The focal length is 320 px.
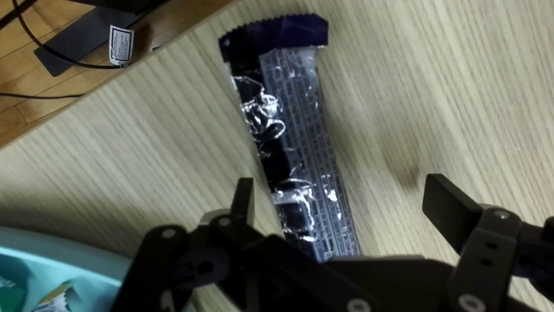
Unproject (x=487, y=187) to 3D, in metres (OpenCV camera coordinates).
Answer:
(0.114, 0.020, 0.174)

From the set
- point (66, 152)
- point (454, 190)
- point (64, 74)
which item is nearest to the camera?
point (454, 190)

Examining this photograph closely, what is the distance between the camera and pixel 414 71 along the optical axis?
6.05 inches

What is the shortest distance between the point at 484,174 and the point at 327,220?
9.1 centimetres

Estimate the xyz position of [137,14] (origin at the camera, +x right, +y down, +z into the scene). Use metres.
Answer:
(-0.348, -0.336, 0.772)

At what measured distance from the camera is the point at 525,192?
0.575ft

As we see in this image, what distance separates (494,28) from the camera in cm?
14.8

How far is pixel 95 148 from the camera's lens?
0.536 ft

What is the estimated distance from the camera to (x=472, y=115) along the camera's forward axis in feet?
0.528

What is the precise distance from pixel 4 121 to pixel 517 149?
117.1 centimetres

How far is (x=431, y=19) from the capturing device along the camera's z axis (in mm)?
146

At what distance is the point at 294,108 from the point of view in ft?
0.455

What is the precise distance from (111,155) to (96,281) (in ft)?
0.260

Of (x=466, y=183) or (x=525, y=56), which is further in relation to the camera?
(x=466, y=183)

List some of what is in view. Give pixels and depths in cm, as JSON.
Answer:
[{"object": "long dark wrapped bar", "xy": [294, 143], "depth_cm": 14.3}]

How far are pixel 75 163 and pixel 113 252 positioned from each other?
5.6 cm

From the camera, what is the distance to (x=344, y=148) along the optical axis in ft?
0.545

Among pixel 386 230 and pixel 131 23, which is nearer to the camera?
pixel 386 230
